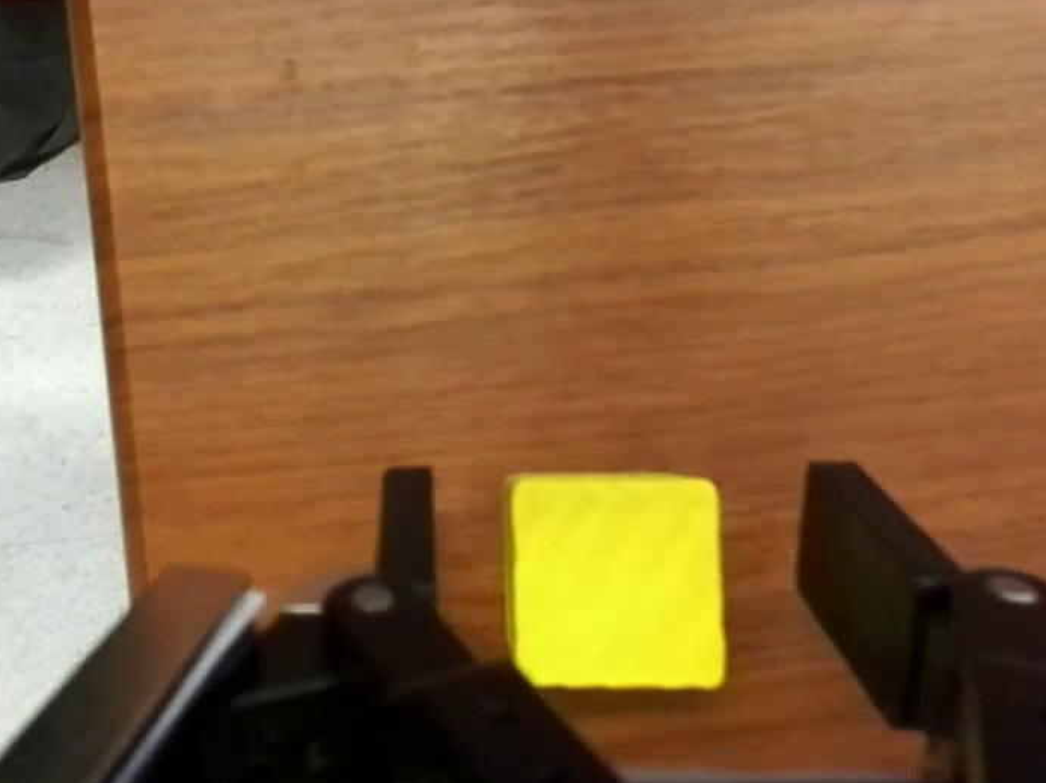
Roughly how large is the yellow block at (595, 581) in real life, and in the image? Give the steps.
True size: about 3.0 cm
Opposite edges: (508, 581), (721, 581)
Apparent size = 721 - 508 = 213 px
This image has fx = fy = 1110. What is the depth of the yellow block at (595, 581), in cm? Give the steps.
Depth = focal length * true size / apparent size = 1110 * 3.0 / 213 = 15.6 cm
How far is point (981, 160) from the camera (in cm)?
18.9
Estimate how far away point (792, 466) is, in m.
0.19
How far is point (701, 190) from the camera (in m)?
0.19
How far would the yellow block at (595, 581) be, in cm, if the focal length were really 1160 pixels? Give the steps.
Depth = focal length * true size / apparent size = 1160 * 3.0 / 213 = 16.3 cm
